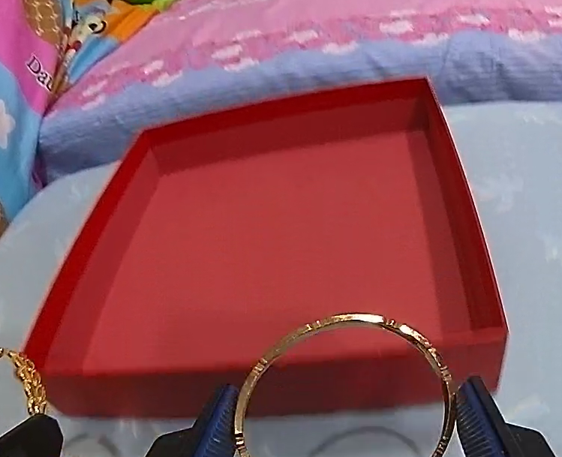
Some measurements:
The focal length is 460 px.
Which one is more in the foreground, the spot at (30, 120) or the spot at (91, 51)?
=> the spot at (30, 120)
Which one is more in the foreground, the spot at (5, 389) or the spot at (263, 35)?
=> the spot at (5, 389)
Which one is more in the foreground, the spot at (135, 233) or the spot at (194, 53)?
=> the spot at (135, 233)
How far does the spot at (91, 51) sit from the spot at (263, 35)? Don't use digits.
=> thirty-two centimetres
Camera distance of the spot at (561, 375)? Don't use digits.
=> eighteen centimetres
